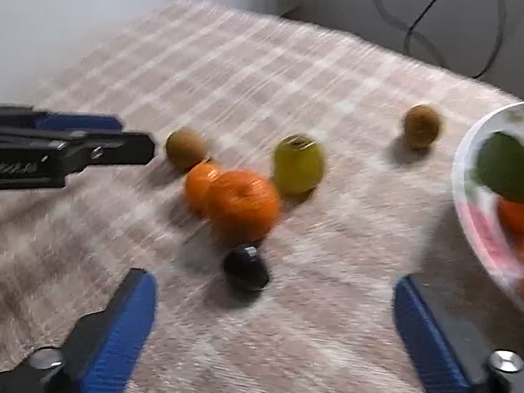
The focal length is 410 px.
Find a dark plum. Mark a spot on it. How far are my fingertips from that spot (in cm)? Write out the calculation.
Where the fingertips would meet: pixel (274, 284), depth ≈ 12.9 cm
Dark plum: pixel (245, 270), depth ≈ 19.1 cm
Forward = object depth - fingertip depth = 19.1 - 12.9 = 6.2 cm
Right of the fingertips ≈ -1.3 cm
Down from the fingertips ≈ 1.1 cm
Distance = √(forward² + right² + down²) = √(6.2² + (-1.3)² + 1.1²) = 6.4 cm
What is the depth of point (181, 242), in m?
0.23
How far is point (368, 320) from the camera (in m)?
0.18
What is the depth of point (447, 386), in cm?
7.1
